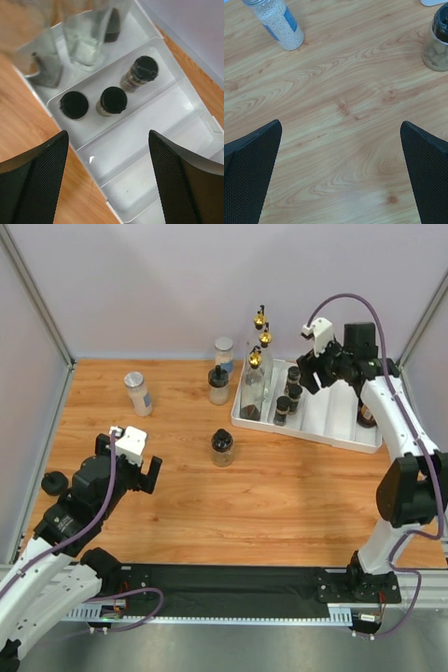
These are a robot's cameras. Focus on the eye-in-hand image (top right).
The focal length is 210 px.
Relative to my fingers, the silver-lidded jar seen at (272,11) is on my left.
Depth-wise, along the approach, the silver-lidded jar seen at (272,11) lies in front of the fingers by 26 cm.
